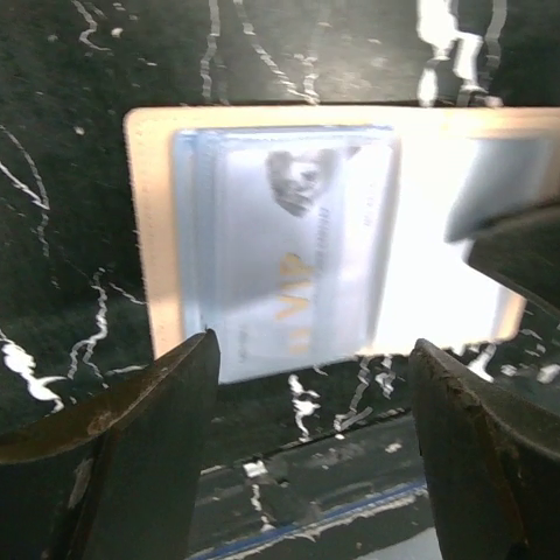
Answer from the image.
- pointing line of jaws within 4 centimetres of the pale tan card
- no
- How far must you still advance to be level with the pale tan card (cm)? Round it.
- 5 centimetres
